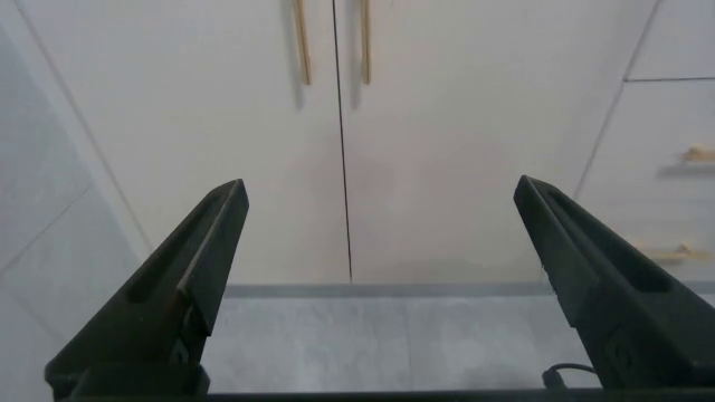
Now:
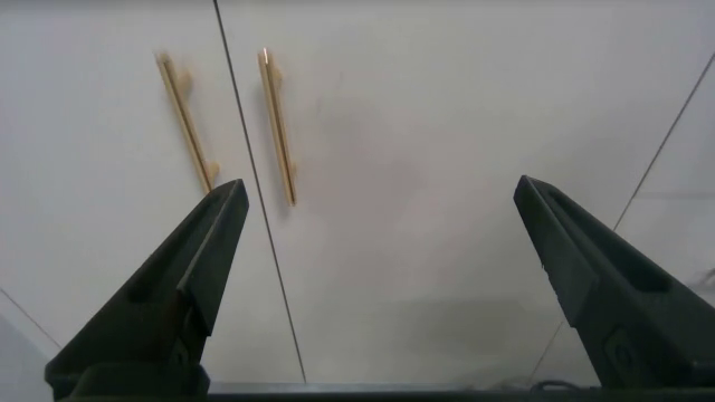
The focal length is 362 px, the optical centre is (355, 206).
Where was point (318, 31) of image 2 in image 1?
out of view
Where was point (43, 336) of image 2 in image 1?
[146, 236]
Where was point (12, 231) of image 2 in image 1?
[151, 129]
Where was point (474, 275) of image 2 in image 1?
[493, 168]
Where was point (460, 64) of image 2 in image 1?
out of view
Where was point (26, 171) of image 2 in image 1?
[176, 74]
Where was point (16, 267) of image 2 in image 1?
[144, 164]
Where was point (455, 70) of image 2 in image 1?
out of view
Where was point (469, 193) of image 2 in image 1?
[492, 91]
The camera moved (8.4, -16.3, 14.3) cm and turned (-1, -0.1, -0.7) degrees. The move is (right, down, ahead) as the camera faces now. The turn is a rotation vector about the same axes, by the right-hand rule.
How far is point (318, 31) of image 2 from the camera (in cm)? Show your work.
Same point in image 1: out of view, so can't triangulate
Depth by eye ≈ 27.7 cm
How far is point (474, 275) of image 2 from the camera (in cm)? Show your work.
Same point in image 1: (493, 168)
Lens distortion: small
Corrected for the turn = (493, 168) rotated by (1, 0.1, 0.7) degrees = (494, 163)
Shift in y = 163 - 275 = -112 px
Pixels from centre = 163 - 206 = -43 px
Depth = (focal length * move down - pixels from centre * move ahead) / shift = (362 * (-16.3) - (-43) * 14.3) / (-112) = (-5900.6 - (-614.9)) / (-112) = -5285.7 / (-112) = 47.2 cm
